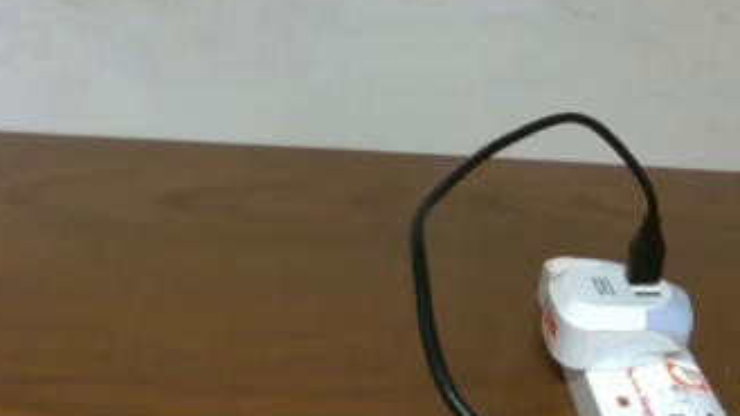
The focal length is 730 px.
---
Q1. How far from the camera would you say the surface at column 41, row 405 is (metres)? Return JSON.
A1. {"result_m": 0.343}

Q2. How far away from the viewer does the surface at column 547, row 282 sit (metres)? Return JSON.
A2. {"result_m": 0.360}

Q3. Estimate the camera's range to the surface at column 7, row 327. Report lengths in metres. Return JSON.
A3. {"result_m": 0.394}

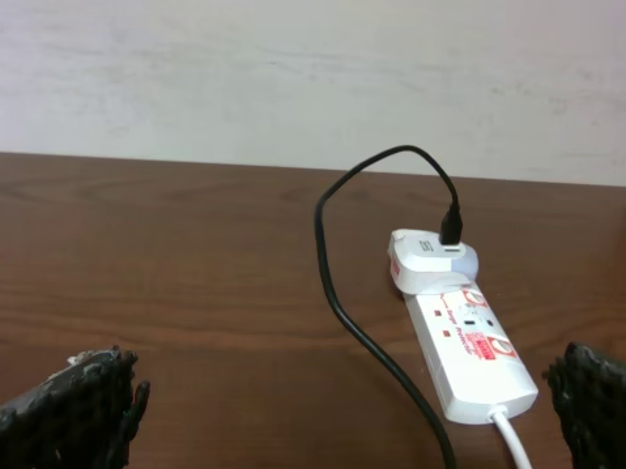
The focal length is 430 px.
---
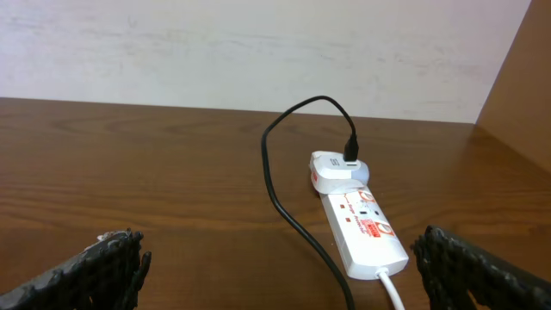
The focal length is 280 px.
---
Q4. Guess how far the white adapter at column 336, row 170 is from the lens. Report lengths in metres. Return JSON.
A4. {"result_m": 0.342}

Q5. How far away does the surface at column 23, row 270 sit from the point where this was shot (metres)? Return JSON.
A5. {"result_m": 0.254}

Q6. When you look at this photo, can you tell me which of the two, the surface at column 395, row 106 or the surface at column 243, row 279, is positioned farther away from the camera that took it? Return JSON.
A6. {"result": "surface at column 395, row 106"}

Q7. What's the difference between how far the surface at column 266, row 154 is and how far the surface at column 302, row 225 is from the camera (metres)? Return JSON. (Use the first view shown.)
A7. {"result_m": 0.108}

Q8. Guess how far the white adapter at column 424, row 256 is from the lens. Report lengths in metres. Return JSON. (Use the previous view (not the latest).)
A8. {"result_m": 0.340}

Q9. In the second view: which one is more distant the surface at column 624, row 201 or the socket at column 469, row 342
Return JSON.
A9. {"result": "surface at column 624, row 201"}

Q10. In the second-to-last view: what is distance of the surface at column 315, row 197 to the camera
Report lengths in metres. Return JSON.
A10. {"result_m": 0.543}

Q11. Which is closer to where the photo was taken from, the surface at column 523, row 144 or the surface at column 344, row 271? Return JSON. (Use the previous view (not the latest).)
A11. {"result": "surface at column 344, row 271"}

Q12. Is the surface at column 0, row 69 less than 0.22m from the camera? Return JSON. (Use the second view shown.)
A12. {"result": false}

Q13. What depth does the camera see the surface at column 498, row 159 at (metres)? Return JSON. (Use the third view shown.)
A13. {"result_m": 0.522}

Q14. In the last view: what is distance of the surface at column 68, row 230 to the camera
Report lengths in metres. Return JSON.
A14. {"result_m": 0.297}

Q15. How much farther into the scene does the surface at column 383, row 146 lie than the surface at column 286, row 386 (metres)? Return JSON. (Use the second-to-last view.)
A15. {"result_m": 0.319}

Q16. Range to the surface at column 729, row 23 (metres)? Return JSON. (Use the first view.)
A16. {"result_m": 0.574}

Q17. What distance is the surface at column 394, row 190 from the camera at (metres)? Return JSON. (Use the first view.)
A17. {"result_m": 0.562}

